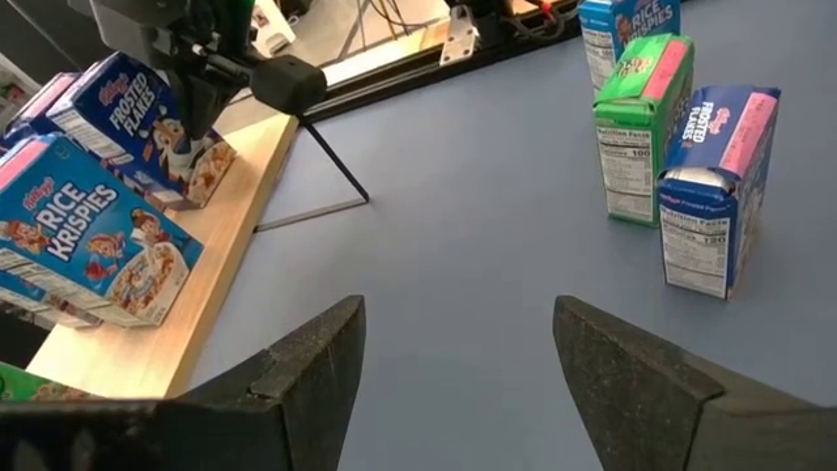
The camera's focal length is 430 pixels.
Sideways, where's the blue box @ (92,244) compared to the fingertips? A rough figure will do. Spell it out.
twenty-two centimetres to the left
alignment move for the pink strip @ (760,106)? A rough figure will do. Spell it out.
sixteen centimetres to the right / five centimetres up
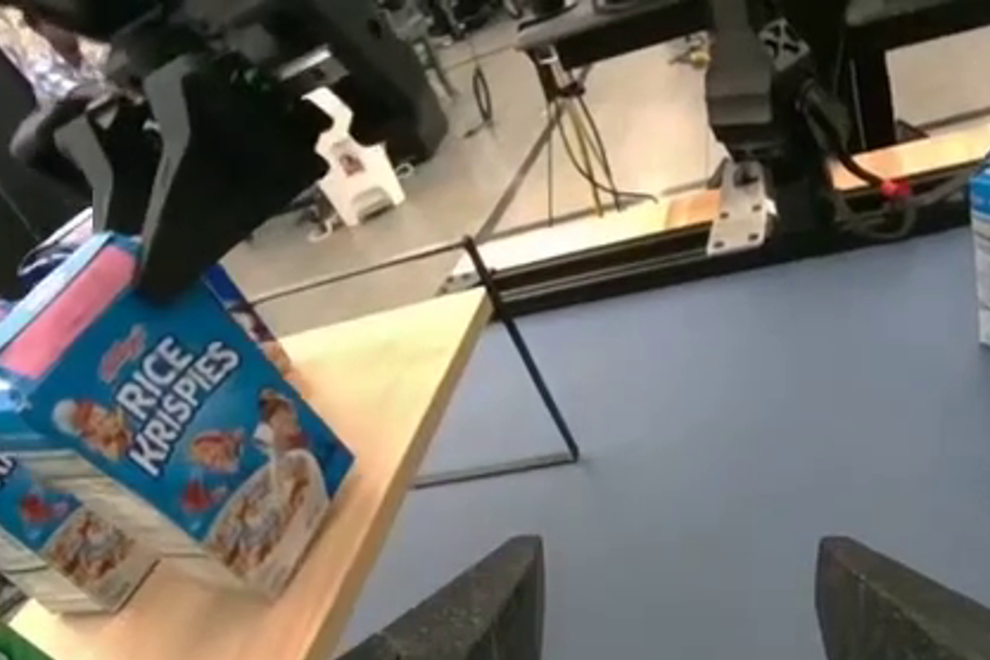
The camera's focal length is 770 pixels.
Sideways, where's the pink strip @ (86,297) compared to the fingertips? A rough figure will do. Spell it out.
nineteen centimetres to the left
